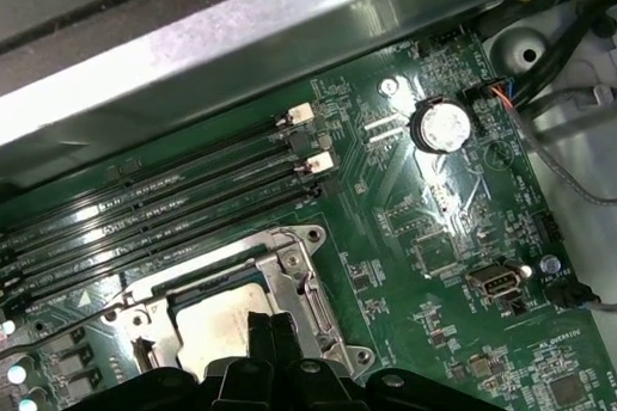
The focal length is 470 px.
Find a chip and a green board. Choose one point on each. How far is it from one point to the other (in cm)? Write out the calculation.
Chip: at (568, 391), depth ≈ 19.7 cm
Green board: at (416, 219), depth ≈ 19.9 cm
Difference across the image ≈ 9.6 cm
Depth difference = 19.9 - 19.7 = 0.2 cm
Straight-line distance = √(difference across the image² + depth difference²) = √(9.6² + 0.2²) = 9.6 cm
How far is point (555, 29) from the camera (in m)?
0.214
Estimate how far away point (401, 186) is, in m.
0.200
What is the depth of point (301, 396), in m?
0.099
